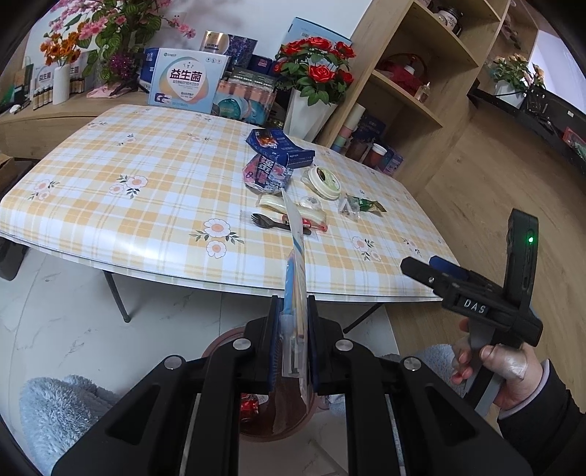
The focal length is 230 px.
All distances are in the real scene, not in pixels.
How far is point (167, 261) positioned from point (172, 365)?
22.4 cm

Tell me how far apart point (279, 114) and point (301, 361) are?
3.405ft

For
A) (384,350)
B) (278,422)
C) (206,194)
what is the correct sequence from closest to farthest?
1. (206,194)
2. (278,422)
3. (384,350)

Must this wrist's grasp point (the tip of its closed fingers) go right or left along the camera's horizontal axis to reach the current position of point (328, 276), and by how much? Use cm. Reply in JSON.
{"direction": "right", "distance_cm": 5.7}

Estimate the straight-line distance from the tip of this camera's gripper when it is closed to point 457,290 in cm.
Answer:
12.7

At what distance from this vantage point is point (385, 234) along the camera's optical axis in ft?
1.655

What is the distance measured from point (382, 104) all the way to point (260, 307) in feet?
3.692

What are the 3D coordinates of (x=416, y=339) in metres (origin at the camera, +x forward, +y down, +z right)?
(0.818, 0.425, 0.552)

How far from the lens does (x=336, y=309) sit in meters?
0.916

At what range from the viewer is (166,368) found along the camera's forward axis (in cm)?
6.0

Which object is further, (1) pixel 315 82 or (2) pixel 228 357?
(1) pixel 315 82

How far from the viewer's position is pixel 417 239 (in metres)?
0.571

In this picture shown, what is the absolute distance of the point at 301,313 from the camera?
10.1 centimetres

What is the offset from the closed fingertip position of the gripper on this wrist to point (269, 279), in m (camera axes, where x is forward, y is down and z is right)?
(0.171, 0.013, -0.030)

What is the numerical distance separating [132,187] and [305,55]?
0.625 meters

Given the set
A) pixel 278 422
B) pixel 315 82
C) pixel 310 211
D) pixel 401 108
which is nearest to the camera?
pixel 310 211

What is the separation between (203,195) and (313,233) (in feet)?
0.649

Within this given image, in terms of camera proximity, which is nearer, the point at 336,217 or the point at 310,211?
the point at 310,211

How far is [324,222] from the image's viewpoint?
1.302ft

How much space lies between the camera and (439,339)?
0.710m

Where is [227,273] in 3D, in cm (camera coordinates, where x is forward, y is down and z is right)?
(28.3, 3.9, -8.3)

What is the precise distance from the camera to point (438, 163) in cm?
83.3

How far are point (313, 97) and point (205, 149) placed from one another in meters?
0.373

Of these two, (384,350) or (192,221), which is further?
(384,350)

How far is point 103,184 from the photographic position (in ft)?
0.881

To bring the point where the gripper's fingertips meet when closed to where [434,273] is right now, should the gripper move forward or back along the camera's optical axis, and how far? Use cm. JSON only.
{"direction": "forward", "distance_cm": 4.3}

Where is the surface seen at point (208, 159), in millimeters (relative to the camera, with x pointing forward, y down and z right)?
(426, -175, -172)
